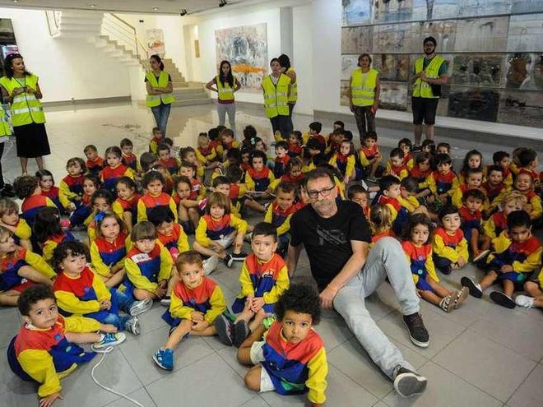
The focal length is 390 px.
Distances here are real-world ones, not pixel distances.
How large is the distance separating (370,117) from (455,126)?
183 centimetres

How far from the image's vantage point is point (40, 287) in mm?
2096

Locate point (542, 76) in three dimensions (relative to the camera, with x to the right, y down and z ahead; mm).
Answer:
(4363, -2039, 6057)

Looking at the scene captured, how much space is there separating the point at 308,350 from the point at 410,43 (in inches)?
304

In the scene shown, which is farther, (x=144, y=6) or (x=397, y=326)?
(x=144, y=6)

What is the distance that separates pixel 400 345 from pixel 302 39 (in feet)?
34.1

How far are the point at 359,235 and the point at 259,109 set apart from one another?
11.2 meters

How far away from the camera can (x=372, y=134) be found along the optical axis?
579 cm

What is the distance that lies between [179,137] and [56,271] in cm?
658

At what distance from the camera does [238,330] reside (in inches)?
95.5

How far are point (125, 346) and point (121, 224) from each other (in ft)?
3.47

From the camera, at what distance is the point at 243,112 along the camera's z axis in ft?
43.1

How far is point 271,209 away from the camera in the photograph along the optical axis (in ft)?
12.4

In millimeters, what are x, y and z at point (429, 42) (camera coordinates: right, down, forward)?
(2528, -2584, 6151)

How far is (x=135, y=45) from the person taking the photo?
15975 millimetres

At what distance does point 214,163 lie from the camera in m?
6.16

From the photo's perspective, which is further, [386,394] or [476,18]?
[476,18]

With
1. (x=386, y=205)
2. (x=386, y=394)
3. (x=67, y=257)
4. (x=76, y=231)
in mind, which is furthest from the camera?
(x=76, y=231)

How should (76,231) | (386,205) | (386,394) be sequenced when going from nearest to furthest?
(386,394), (386,205), (76,231)

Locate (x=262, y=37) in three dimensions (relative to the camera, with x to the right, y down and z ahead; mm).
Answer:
(-250, -5132, 12192)

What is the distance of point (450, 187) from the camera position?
4.44 metres

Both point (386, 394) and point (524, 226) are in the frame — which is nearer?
point (386, 394)

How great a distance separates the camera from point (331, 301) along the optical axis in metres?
2.43
